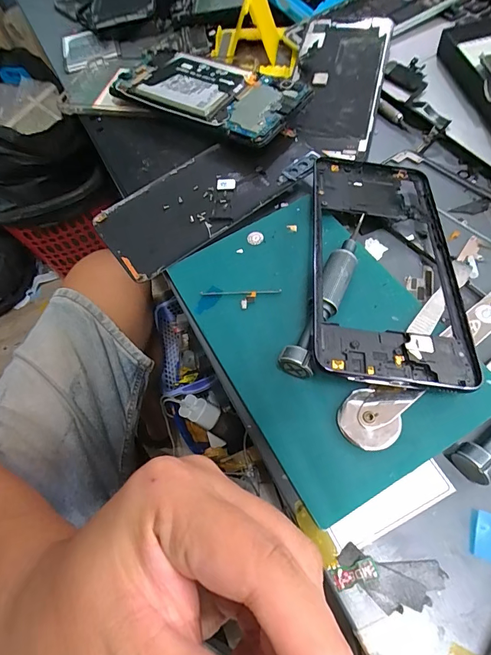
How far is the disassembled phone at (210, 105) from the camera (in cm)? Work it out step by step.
Edge pixels: (118, 75), (289, 117)
True span parallel to the image plane ≈ 13.6 cm
Apparent span = √((289 − 118)² + (117 − 75)²) = 176 px
Focal length ≈ 370 px
Distance = focal length × true span / apparent span = 370 × 13.6 / 176 = 28.6 cm
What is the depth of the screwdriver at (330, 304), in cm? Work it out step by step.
Edge pixels: (362, 213), (295, 377)
True span parallel to the image plane ≈ 9.5 cm
Apparent span = √((362 − 295)² + (377 − 213)²) = 177 px
Distance = focal length × true span / apparent span = 370 × 9.5 / 177 = 19.9 cm
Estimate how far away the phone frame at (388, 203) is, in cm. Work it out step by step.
Edge pixels: (395, 164), (394, 384)
True span parallel to the image plane ≈ 12.2 cm
Apparent span = √((395 − 394)² + (384 − 164)²) = 220 px
Distance = focal length × true span / apparent span = 370 × 12.2 / 220 = 20.5 cm
